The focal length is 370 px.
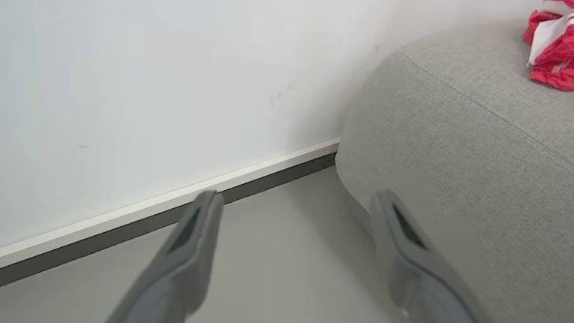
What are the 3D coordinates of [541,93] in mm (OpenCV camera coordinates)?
(272, -73, 386)

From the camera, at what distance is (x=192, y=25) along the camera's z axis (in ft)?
1.45

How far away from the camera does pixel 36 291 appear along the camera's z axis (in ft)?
1.66

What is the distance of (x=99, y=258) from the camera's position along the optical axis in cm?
55.6

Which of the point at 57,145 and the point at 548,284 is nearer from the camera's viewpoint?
the point at 548,284

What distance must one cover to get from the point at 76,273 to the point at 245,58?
0.40 metres

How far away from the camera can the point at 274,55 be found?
0.53m

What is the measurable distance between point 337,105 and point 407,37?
0.18 meters

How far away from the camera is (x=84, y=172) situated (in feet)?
1.58

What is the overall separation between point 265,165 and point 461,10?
18.97 inches

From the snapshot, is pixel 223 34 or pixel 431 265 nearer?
pixel 431 265

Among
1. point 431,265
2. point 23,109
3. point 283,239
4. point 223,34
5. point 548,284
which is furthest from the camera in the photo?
point 283,239

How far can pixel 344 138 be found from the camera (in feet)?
1.89

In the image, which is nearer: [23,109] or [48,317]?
[23,109]

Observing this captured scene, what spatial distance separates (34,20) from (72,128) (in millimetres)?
131

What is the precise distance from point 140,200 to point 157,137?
4.59 inches

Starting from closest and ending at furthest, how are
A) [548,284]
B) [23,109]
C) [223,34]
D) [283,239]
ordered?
[548,284]
[23,109]
[223,34]
[283,239]

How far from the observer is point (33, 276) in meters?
0.52

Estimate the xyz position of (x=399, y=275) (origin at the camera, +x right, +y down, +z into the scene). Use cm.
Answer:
(2.5, 2.5, 8.0)

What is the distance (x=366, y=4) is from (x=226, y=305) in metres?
0.50

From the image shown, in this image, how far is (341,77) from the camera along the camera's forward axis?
2.104ft

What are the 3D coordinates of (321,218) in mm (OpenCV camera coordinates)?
(63, 106, 669)

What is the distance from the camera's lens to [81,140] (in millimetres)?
452
